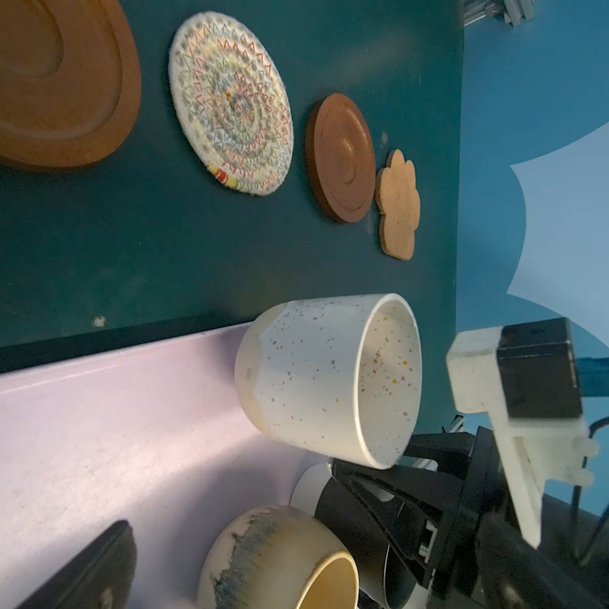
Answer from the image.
[request] Along the gripper's pointing direction, would the cream-white mug at (330, 366) lie beyond a 5 inches advance?
[reply] No.
[request] Does the cream-white mug at (330, 366) sit on the left-hand side of the gripper in this picture?
[reply] No.
[request] Left of the end effector or right of it, where's the brown wooden disc at (340, 157)?
[reply] The answer is right.
[request] Up or down in my own frame, to aim at the brown wooden disc at (340, 157)?
[reply] Nudge it up.
[request] what's the forward distance to the brown wooden disc at (340, 157) from the fingertips along the gripper's pointing direction
[reply] Looks like 12 inches.
